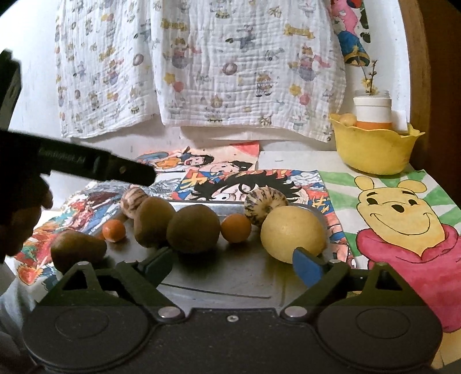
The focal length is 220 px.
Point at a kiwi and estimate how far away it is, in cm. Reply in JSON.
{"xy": [194, 229], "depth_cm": 21.0}
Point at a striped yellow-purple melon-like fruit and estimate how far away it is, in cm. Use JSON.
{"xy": [264, 199], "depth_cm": 23.7}
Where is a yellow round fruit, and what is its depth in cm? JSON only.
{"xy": [288, 227], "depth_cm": 18.0}
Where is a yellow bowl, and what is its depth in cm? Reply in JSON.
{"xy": [380, 152], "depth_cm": 31.2}
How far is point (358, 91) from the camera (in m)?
0.34
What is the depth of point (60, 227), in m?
0.31
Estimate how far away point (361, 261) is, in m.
0.18
